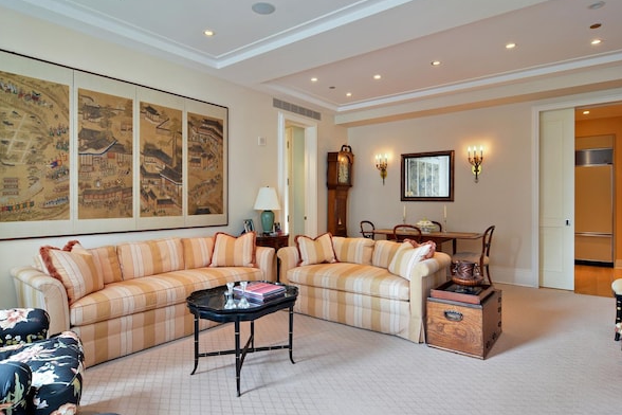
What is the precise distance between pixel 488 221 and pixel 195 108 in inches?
185

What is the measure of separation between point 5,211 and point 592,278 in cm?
803

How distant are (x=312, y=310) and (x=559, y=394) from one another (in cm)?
232

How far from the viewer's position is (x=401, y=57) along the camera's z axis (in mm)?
4459

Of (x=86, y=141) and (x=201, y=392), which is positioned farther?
(x=86, y=141)

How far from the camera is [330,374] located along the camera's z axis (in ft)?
9.44

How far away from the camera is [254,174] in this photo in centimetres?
546

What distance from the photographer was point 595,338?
364 cm

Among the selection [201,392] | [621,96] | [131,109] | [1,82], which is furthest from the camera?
[621,96]

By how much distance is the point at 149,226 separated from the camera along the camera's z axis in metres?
4.21

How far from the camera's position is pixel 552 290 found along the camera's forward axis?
5.58 m

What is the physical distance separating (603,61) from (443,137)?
2.34 m

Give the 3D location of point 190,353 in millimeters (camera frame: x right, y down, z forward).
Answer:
(-1027, 1241, 3247)

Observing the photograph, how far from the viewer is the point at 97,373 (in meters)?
2.85

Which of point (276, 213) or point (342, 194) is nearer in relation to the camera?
point (276, 213)

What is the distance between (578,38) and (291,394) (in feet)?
14.5

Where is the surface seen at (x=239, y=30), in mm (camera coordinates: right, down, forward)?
(-709, -1757, 3731)

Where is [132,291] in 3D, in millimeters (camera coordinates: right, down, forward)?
(-1510, 711, 3201)

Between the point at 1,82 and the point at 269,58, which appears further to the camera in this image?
the point at 269,58

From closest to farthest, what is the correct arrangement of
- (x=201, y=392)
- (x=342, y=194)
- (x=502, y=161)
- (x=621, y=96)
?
1. (x=201, y=392)
2. (x=621, y=96)
3. (x=502, y=161)
4. (x=342, y=194)

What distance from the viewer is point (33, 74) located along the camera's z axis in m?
3.28

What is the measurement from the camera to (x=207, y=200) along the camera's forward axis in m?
4.82

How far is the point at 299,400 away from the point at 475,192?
4846 millimetres
